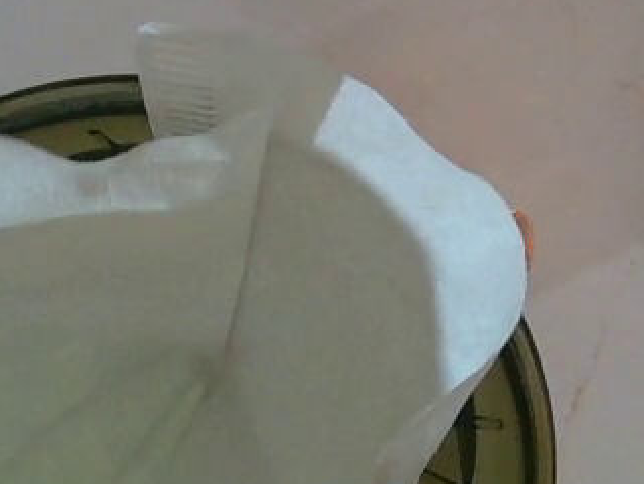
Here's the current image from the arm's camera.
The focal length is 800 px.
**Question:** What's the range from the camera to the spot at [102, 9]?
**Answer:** The spot at [102, 9] sits 25.2 centimeters from the camera.

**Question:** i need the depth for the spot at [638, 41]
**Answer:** Relative to the camera, the spot at [638, 41] sits at a depth of 25.4 centimeters.

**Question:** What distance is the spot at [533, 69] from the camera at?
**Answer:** The distance between the lens and the spot at [533, 69] is 25.6 centimeters.

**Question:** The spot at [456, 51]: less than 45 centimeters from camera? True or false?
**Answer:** true

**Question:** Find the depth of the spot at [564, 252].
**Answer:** Along the camera's viewing axis, the spot at [564, 252] is 26.6 centimeters out.

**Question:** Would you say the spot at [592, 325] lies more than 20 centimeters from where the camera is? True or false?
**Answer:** true

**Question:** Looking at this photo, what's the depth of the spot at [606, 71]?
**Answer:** The z-distance from the camera to the spot at [606, 71] is 25.6 centimeters.

